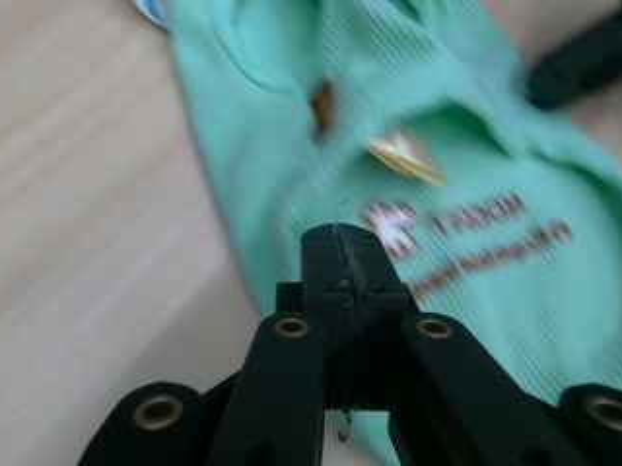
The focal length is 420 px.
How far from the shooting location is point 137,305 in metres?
0.14

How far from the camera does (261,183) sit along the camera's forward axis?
0.16m

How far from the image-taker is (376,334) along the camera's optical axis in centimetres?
7.5

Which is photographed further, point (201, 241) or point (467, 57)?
point (467, 57)

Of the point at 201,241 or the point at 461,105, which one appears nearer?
the point at 201,241

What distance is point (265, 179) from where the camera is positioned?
6.20 inches

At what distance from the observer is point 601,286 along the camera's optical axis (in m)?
0.17

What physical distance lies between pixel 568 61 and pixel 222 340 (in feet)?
0.57

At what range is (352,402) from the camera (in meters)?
0.08

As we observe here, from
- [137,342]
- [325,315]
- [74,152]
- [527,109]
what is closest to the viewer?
[325,315]

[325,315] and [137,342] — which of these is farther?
[137,342]

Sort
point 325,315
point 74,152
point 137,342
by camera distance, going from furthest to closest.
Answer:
1. point 74,152
2. point 137,342
3. point 325,315

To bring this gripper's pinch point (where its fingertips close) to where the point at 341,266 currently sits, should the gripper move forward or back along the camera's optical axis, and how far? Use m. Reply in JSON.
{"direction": "back", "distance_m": 0.030}

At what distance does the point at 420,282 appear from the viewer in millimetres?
154

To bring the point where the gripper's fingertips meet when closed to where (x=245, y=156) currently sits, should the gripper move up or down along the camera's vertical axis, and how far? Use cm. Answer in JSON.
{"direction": "up", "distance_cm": 3.6}

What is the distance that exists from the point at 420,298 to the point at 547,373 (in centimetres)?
5.0

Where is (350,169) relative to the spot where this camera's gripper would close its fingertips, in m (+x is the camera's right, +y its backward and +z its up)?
(0.008, -0.052, 0.031)

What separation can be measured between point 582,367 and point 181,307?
0.464 ft

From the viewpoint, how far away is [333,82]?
6.63 inches

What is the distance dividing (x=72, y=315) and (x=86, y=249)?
23 millimetres

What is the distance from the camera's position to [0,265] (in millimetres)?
134

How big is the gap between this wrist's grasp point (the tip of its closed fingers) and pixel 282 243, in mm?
33

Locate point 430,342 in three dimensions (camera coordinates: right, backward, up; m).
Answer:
(0.018, -0.065, -0.017)

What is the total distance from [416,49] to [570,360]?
5.06 inches

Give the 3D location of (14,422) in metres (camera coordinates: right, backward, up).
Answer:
(-0.086, -0.119, -0.055)

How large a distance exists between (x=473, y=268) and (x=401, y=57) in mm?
86

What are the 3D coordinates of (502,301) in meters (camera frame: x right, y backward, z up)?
(0.070, -0.156, -0.025)
